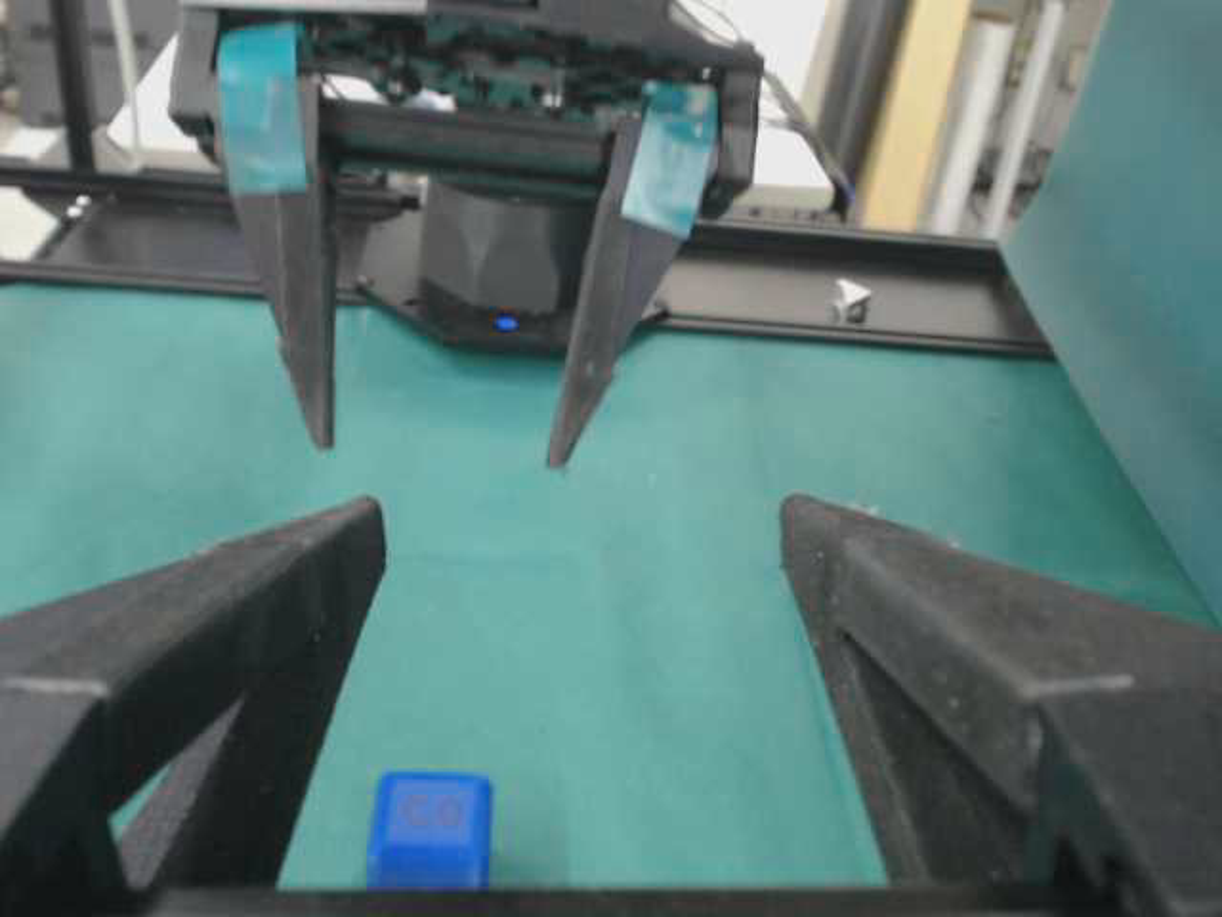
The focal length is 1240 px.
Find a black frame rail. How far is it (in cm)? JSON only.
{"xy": [860, 314], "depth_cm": 81.6}
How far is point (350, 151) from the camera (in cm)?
27.1
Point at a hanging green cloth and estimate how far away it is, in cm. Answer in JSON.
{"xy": [1127, 251], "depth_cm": 73.6}
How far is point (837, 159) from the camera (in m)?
1.91
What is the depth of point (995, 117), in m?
1.95
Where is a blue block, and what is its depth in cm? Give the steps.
Pixel: (430, 826)
Opposite edges: (371, 829), (489, 829)
Apparent size = 489 − 371 = 118 px
Actual size ≈ 3.9 cm
Distance from the camera = focal length × actual size / apparent size = 1240 × 3.9 / 118 = 41.0 cm
